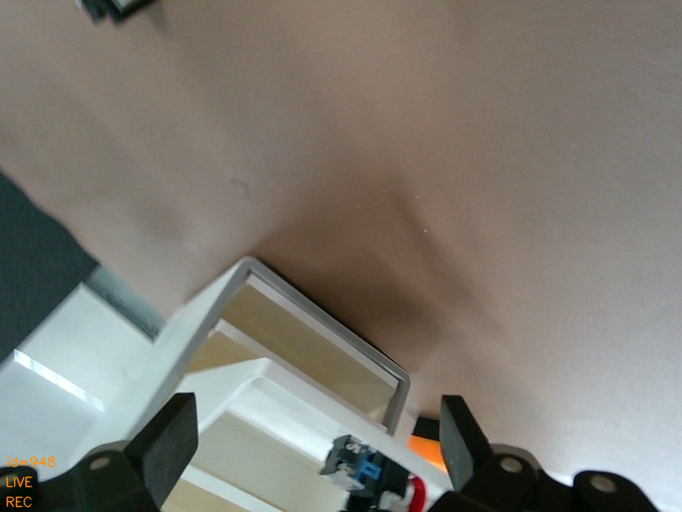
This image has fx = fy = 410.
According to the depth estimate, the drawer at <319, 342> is 0.532 m from the camera.
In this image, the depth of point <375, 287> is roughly 0.430 m.
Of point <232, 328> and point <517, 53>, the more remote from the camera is point <232, 328>.
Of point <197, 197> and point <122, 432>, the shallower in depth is point <122, 432>.
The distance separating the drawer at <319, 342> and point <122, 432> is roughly 0.239 m.
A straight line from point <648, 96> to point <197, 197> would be 0.394 m long.
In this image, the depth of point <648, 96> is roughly 0.196 m.
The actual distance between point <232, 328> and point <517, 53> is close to 0.357 m.
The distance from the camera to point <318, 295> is 0.499 m.
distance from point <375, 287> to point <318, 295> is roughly 0.095 m
